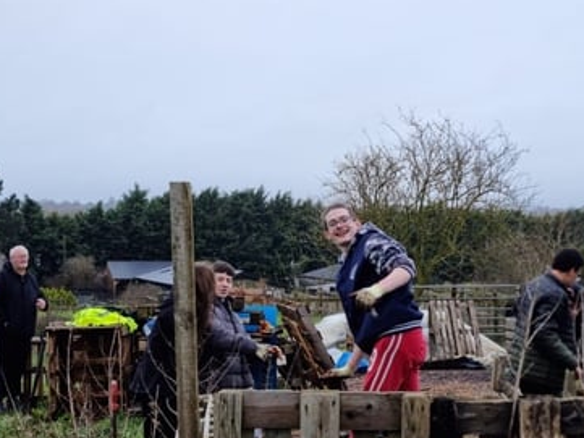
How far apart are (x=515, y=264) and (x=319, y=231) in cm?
606

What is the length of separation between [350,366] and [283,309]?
165 inches

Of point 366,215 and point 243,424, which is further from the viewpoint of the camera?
point 366,215

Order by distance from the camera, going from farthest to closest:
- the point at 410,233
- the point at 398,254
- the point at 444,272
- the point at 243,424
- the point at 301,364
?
1. the point at 444,272
2. the point at 410,233
3. the point at 301,364
4. the point at 398,254
5. the point at 243,424

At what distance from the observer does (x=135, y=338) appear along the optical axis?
9645mm

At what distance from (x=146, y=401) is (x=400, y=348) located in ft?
5.70

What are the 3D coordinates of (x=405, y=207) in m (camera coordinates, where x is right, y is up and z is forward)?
(3.12, 0.29, 24.14)

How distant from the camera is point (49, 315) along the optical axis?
2334cm

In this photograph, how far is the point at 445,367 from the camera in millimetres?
15068

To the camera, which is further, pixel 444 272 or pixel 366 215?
pixel 444 272

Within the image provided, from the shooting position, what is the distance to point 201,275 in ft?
17.4

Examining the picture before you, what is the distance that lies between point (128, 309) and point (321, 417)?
32.6 feet

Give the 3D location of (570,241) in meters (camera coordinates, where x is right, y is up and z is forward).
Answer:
(9.14, -0.78, 28.88)

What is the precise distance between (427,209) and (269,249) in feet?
60.9

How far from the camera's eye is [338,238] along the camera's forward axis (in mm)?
5199

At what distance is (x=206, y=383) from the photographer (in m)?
5.70

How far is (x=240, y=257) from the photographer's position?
1667 inches

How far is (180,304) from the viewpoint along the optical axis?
370 centimetres

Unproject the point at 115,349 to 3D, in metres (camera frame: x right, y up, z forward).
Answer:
(-1.86, -1.38, 8.93)

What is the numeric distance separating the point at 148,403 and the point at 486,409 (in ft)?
9.13

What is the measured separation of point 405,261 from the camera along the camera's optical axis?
502 cm

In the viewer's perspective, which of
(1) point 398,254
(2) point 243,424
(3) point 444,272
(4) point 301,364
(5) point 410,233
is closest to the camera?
(2) point 243,424

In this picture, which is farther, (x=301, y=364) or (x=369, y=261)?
(x=301, y=364)
